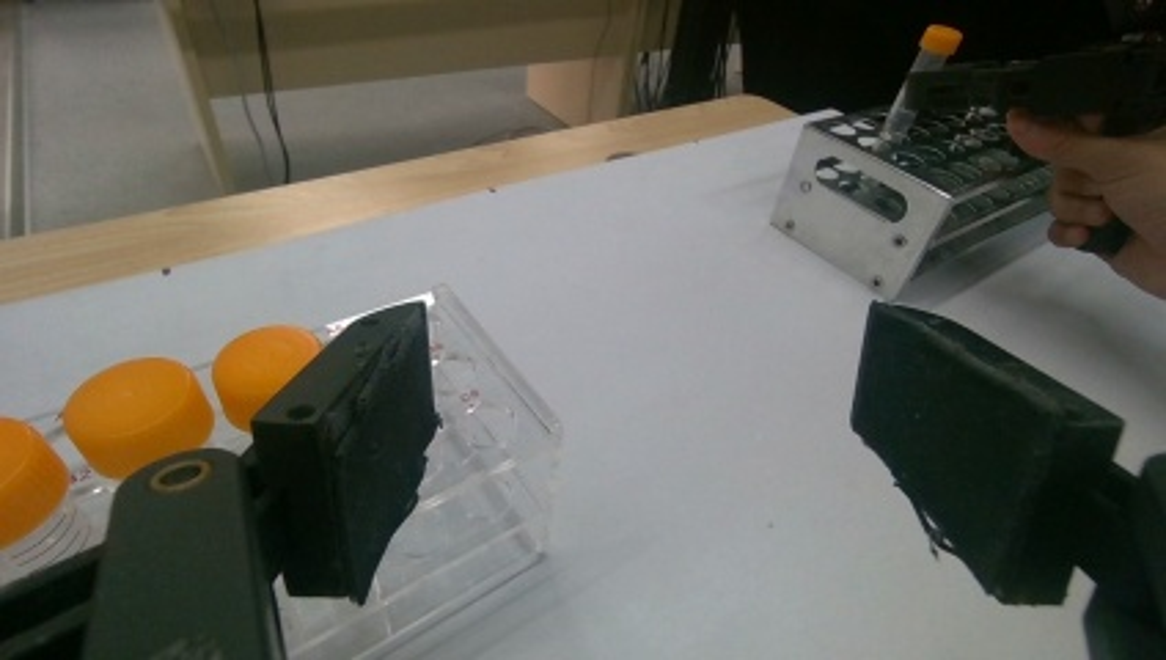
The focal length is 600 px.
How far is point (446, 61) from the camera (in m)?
1.504
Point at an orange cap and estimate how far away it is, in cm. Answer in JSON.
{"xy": [138, 416], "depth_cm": 10.4}
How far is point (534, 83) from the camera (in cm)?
231.1
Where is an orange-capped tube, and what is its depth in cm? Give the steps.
Pixel: (265, 356)
Edges: (224, 402), (290, 329)
Size in pixels = sqrt((290 - 224)^2 + (402 - 329)^2) = 98 px
True size: about 1.9 cm
Distance = focal length * true size / size in pixels = 600 * 1.9 / 98 = 11.6 cm
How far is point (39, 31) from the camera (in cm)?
237.0
